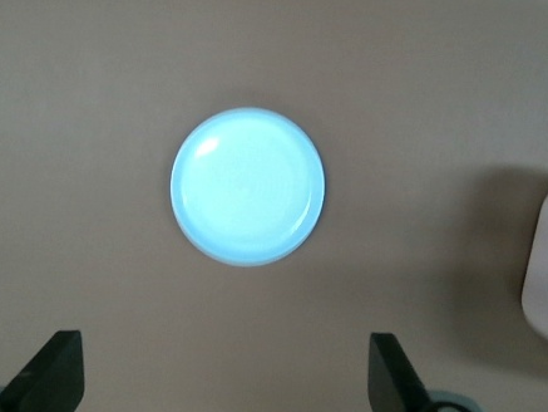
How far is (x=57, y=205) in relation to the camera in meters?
0.596

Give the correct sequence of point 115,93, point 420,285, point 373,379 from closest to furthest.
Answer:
point 373,379, point 115,93, point 420,285

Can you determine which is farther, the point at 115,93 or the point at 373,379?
the point at 115,93

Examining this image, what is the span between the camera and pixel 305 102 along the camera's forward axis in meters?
0.599

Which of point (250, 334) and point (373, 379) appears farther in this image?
point (250, 334)

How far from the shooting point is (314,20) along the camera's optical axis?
1.934 feet

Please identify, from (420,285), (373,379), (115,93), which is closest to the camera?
(373,379)

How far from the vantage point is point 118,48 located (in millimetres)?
582

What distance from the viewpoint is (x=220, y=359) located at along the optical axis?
2.046 ft

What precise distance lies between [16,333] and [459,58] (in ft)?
2.146

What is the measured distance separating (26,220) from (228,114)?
11.23 inches

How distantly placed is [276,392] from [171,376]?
0.443 ft

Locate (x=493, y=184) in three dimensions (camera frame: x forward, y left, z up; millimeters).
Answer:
(618, -275, 28)

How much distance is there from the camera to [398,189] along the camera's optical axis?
0.614 metres

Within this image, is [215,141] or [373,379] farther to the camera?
[215,141]

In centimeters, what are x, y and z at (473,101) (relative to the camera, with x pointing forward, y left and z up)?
(60.7, -24.9, 13.1)

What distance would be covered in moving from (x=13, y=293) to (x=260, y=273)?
0.312m

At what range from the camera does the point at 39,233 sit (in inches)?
23.57

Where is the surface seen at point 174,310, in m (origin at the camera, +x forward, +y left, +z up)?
(0.615, 0.125, -0.131)

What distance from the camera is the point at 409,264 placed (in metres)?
0.623

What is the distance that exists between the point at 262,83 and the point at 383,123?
0.158m

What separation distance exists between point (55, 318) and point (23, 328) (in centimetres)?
4.4

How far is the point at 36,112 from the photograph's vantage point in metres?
0.585
